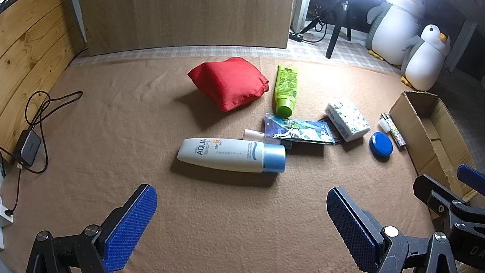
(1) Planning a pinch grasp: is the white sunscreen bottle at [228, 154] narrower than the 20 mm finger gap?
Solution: Nope
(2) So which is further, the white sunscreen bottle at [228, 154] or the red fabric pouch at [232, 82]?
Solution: The red fabric pouch
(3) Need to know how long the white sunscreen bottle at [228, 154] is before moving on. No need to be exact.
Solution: Around 144 mm
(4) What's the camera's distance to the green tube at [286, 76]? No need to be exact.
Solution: Around 404 mm
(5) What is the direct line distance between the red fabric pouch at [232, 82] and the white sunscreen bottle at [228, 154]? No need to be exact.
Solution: Around 124 mm
